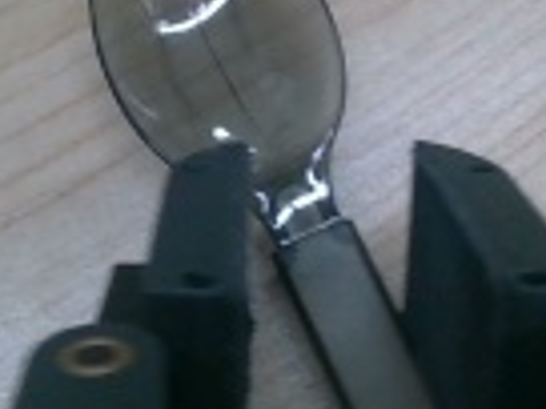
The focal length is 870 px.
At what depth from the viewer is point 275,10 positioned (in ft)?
0.353

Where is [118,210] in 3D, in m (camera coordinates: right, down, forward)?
(-0.021, 0.001, 0.119)

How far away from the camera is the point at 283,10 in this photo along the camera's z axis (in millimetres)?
108

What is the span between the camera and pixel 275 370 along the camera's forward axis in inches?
4.16

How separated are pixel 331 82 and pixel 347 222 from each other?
1.8 cm

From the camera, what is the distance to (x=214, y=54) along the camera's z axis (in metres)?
0.104

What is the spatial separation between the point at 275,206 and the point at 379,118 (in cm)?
3.3

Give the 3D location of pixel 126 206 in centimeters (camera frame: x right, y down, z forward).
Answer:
(-2.0, 0.0, 11.9)

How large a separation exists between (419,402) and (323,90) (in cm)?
3.7

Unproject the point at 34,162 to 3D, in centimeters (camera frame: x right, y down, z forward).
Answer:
(-3.4, -0.6, 12.1)

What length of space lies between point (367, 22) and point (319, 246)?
0.047 m

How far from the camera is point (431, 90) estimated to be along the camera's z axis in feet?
0.415

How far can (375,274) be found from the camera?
0.096 meters

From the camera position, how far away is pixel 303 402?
0.105 metres

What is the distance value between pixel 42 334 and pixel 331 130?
1.83 inches

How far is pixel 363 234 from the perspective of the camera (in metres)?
0.103

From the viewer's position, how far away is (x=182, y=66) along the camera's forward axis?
104 mm
